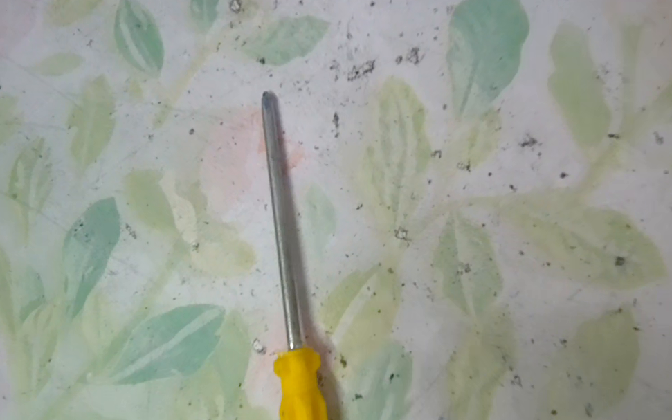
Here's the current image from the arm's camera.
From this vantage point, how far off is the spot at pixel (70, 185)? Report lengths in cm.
Approximately 21.6 centimeters
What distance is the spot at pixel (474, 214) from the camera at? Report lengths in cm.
Approximately 17.0 centimeters
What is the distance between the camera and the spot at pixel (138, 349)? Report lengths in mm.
Approximately 200 millimeters
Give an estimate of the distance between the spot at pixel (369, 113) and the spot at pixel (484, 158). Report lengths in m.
Approximately 0.048 meters
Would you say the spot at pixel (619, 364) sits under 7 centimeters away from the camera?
No
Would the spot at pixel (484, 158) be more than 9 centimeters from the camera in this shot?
Yes
